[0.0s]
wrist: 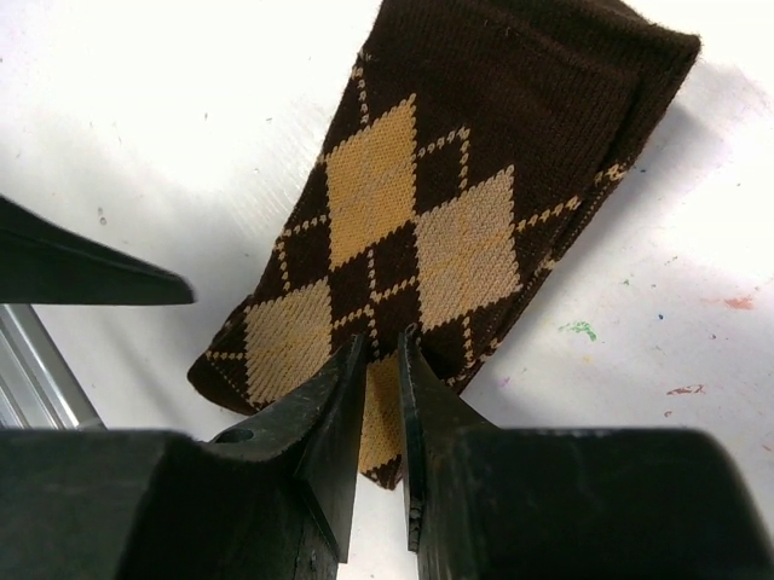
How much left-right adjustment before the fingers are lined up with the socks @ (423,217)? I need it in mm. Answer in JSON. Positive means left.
{"left_mm": -13}
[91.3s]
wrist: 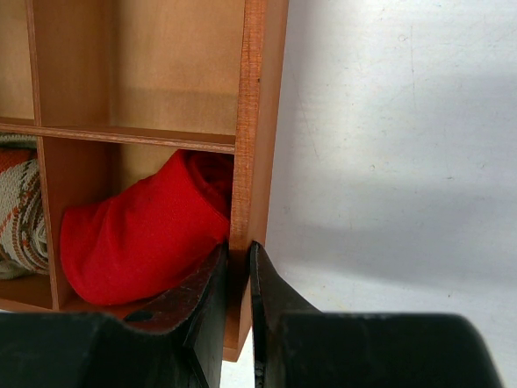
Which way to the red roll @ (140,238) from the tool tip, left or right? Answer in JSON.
{"value": "left"}
